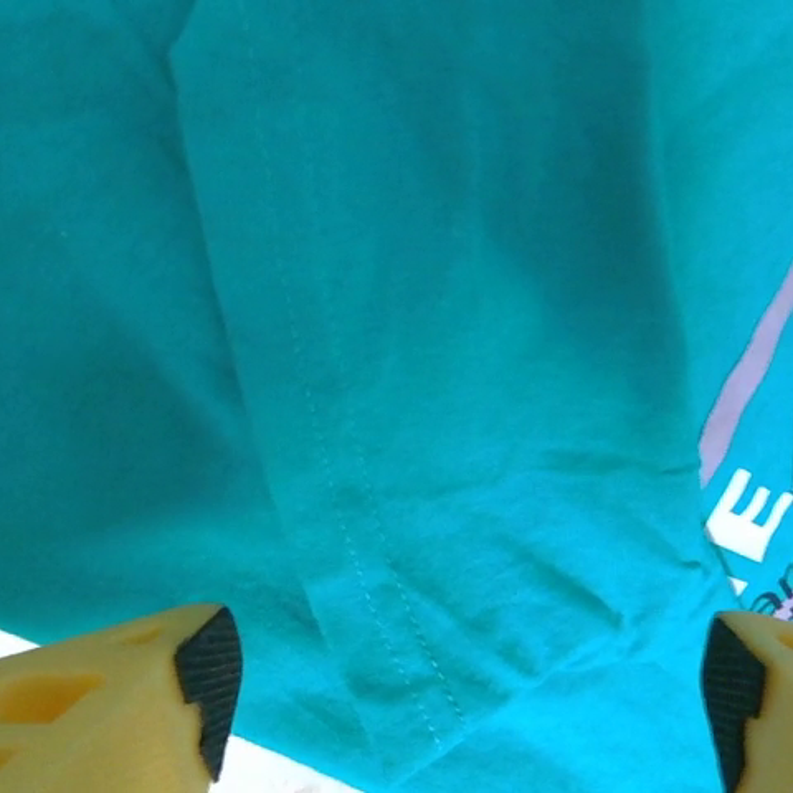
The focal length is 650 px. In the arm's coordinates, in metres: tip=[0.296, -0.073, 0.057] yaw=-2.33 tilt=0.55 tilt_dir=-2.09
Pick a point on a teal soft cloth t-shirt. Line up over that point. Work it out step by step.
Teal soft cloth t-shirt: pixel (403, 329)
Spot straight below the gripper: (363, 517)
Gap right in the image ≈ 0.010 m
Gap up in the image ≈ 0.036 m
Image right, in the arm's axes = (cos(yaw), sin(yaw)) = (cos(-2.33), sin(-2.33)) = (-0.688, -0.725)
Image up, in the arm's axes = (-sin(yaw), cos(yaw)) = (0.725, -0.688)
Move = gap right × image right + gap up × image up = 0.010 × (-0.688, -0.725) + 0.036 × (0.725, -0.688) = (0.019, -0.032) m
Target = tip + move = (0.296, -0.073) + (0.019, -0.032) = (0.315, -0.105) m
Length of the move = √(0.019² + (-0.032)²) = 0.037 m
Already lined up (within 0.02 m)? 0.037 ≥ 0.02, so no
